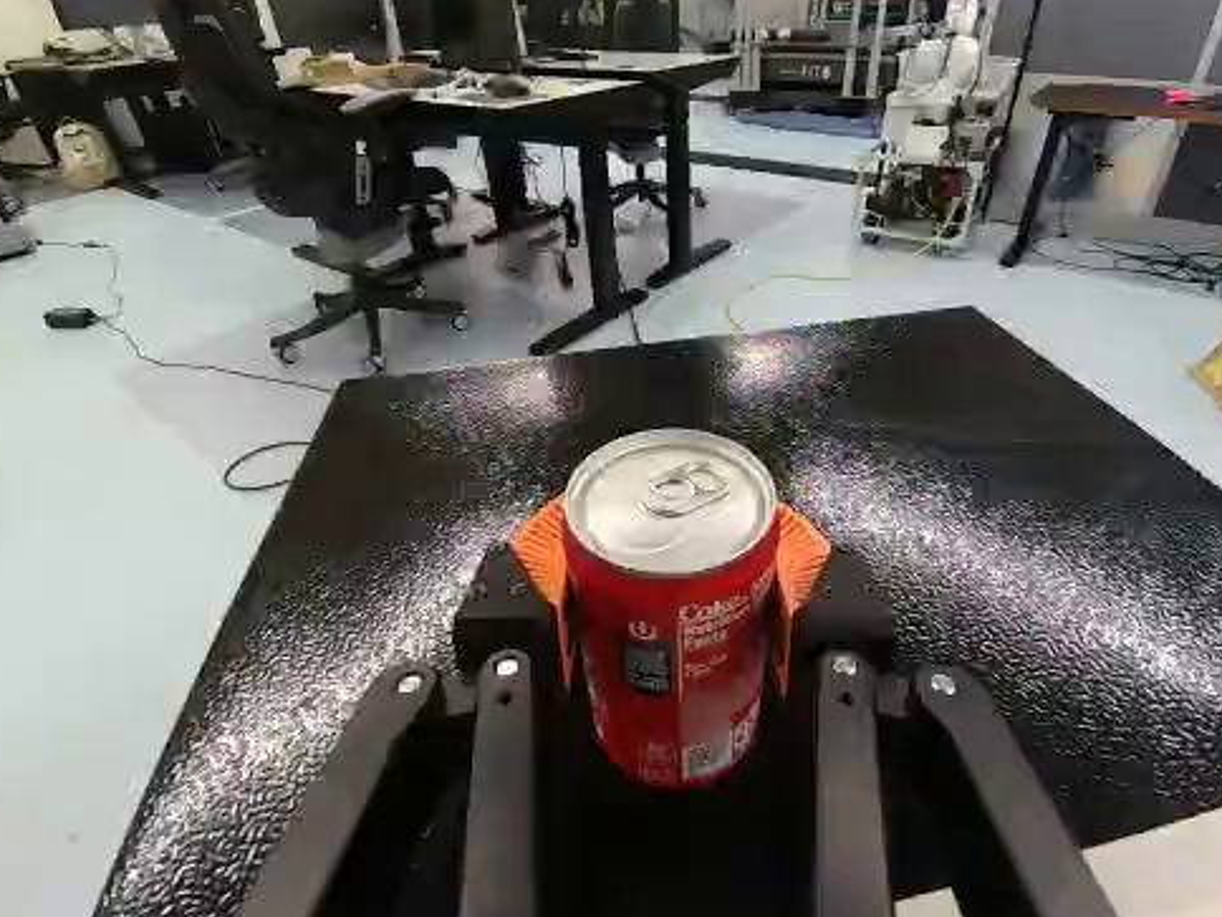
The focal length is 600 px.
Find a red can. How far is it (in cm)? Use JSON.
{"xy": [667, 506], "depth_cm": 15.5}
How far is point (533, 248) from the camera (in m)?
2.93
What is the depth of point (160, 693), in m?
1.06
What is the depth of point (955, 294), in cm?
241.6
